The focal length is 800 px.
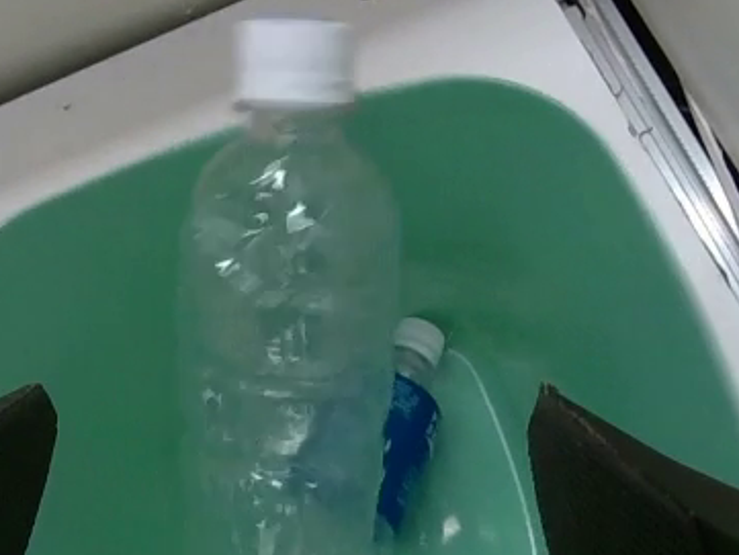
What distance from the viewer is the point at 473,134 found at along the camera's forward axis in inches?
10.01

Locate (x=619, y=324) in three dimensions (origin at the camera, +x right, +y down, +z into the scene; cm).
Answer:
(8.2, 1.6, 26.8)

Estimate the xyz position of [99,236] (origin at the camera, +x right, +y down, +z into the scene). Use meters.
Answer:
(-0.082, -0.012, 0.238)

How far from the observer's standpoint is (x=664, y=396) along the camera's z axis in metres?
0.253

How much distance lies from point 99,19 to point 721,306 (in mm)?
419

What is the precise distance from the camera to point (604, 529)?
109 mm

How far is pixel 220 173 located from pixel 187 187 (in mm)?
12

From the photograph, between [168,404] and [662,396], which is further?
[168,404]

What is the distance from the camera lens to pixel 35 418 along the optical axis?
13.8 cm

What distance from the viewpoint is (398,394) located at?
40.1cm

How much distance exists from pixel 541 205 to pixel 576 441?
0.526ft

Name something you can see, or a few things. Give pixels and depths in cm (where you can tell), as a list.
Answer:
- blue-labelled bottle (402, 443): 39.0 cm
- unlabelled bottle (287, 472)

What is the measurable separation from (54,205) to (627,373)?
7.58 inches

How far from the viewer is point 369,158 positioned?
0.262 meters

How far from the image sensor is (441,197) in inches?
11.59

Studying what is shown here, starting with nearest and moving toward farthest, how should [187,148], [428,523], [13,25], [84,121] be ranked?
[187,148] → [428,523] → [13,25] → [84,121]

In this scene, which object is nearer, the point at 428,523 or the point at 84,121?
the point at 428,523

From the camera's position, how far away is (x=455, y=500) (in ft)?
1.449
